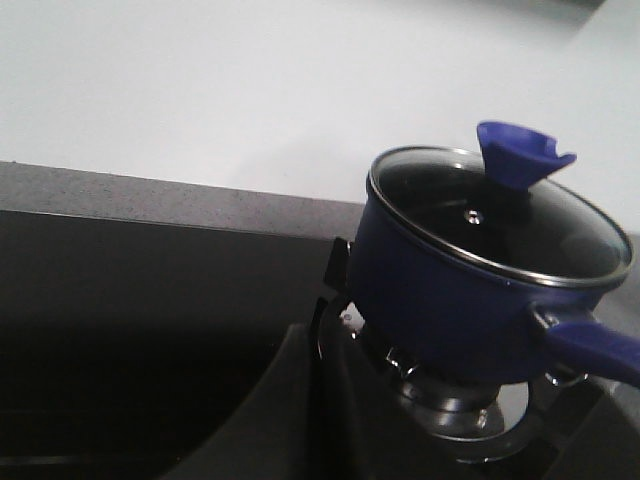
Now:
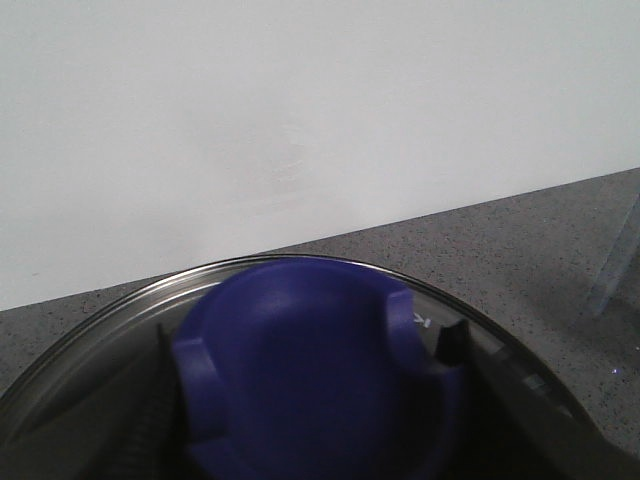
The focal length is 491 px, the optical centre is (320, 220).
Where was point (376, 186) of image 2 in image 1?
hidden
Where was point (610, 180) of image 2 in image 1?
out of view
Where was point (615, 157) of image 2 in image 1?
out of view
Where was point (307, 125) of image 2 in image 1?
[466, 129]
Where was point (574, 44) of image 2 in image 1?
out of view
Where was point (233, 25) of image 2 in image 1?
[445, 56]
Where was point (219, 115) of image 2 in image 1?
[417, 107]
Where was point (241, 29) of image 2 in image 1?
[449, 59]
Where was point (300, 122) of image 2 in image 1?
[463, 126]
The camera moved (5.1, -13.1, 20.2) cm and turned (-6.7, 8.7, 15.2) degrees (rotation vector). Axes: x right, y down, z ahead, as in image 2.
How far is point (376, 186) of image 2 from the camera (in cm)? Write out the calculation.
Same point in image 1: hidden, so can't triangulate
Depth ≈ 45.1 cm
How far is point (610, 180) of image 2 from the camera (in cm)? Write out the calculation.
Same point in image 1: out of view, so can't triangulate
Depth ≈ 59.5 cm
